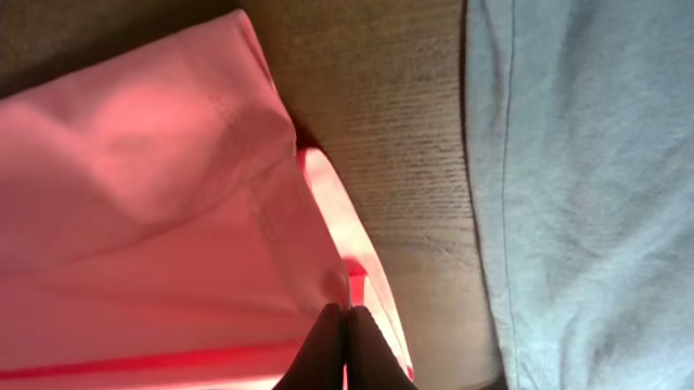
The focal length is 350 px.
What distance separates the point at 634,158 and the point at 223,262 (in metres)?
0.159

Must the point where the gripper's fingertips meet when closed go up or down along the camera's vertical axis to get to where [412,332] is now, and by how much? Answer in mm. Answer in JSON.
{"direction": "down", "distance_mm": 52}

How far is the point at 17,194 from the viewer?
0.152 metres

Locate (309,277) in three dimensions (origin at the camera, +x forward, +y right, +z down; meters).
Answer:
(0.140, -0.014, 0.033)

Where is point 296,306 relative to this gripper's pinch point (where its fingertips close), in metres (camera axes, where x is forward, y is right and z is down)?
(0.057, -0.020, 0.014)

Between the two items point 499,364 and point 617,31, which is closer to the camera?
point 617,31

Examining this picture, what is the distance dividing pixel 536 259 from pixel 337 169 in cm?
9.6

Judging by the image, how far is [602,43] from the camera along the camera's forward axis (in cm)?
9.3

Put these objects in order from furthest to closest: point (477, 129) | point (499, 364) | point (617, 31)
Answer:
point (499, 364) > point (477, 129) > point (617, 31)

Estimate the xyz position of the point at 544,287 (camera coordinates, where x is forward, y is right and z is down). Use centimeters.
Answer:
(16.4, 9.4, 4.4)

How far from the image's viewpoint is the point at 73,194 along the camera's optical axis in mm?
148

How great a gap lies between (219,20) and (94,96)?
0.185 feet

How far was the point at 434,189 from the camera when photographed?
14.3cm

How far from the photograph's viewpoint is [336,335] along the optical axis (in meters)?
0.074

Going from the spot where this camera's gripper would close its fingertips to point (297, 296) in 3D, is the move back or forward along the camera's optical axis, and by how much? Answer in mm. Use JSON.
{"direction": "forward", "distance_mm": 53}

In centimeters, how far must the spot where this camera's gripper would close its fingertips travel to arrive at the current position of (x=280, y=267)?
5.8

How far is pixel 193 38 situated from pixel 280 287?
100 mm

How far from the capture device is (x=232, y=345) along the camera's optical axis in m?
0.174

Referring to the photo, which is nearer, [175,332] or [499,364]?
[175,332]

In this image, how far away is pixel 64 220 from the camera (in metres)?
0.157

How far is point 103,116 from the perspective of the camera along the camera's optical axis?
126 millimetres

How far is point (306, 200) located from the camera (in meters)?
0.132

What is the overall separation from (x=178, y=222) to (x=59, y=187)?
0.052 m

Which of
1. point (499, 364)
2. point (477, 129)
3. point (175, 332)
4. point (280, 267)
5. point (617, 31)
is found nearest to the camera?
point (617, 31)

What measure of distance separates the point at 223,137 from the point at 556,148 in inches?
4.55

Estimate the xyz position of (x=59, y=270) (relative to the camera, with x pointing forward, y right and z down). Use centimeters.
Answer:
(17.4, -14.2, 3.8)
